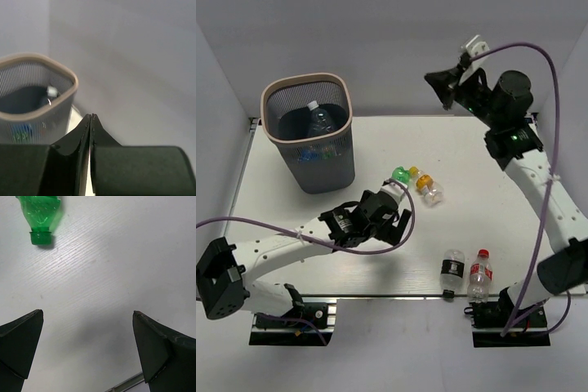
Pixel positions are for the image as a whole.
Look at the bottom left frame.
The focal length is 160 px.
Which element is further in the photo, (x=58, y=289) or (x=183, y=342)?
(x=58, y=289)

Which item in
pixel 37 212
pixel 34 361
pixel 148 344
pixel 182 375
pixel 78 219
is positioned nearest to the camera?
pixel 182 375

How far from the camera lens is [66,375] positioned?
28.0 centimetres

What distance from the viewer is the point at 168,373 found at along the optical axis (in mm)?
78

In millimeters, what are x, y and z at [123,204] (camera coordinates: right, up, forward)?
(40, 142, 255)

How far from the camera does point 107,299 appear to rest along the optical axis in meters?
0.269

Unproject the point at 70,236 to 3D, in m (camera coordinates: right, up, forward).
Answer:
(-0.044, 0.093, 0.257)

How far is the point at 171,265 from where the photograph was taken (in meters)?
0.267

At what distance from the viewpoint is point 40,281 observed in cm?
26.2

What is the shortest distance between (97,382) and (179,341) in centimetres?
24.9

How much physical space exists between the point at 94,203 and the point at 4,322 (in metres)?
0.245

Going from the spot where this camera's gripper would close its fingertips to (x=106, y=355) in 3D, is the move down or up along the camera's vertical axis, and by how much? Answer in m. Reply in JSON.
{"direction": "down", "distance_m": 0.090}

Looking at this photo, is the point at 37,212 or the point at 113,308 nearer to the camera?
the point at 37,212

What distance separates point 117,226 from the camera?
258 millimetres

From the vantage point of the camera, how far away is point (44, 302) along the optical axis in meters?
0.266

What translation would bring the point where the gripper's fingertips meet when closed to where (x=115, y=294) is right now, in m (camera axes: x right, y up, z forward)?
(0.040, 0.017, 0.120)

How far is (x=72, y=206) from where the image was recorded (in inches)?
9.95

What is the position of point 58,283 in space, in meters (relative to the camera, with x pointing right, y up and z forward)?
(-0.066, 0.017, 0.264)

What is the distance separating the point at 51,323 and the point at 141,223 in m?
0.222

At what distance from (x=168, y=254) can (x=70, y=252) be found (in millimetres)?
159

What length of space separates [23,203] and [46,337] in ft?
0.672

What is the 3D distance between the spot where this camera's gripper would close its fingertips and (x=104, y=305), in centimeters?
12.3

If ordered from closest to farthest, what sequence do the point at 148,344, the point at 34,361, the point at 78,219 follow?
1. the point at 148,344
2. the point at 78,219
3. the point at 34,361

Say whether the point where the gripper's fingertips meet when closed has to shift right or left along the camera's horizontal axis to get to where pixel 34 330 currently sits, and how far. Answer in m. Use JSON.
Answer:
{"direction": "left", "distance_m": 0.042}

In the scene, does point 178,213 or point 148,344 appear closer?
point 148,344

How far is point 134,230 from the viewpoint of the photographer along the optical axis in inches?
10.23

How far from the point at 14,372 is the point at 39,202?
207mm
